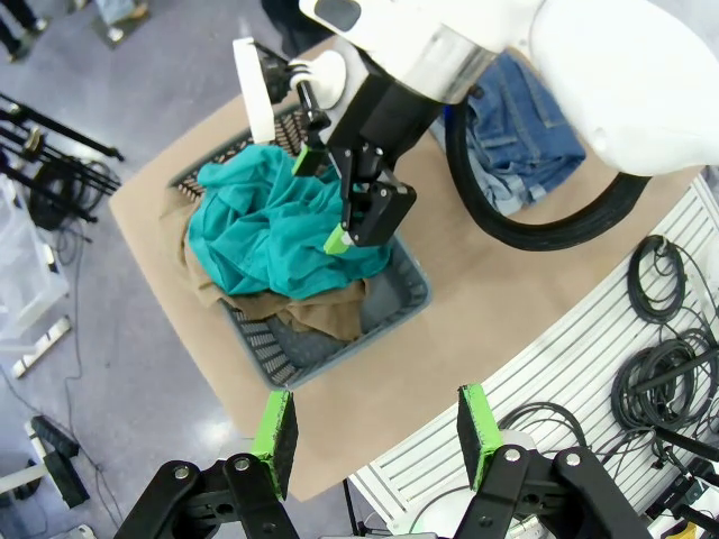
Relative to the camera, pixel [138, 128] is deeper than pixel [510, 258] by 0.99 meters.
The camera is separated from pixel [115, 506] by 1.41 meters.
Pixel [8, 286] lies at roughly 1.49 meters from the camera.
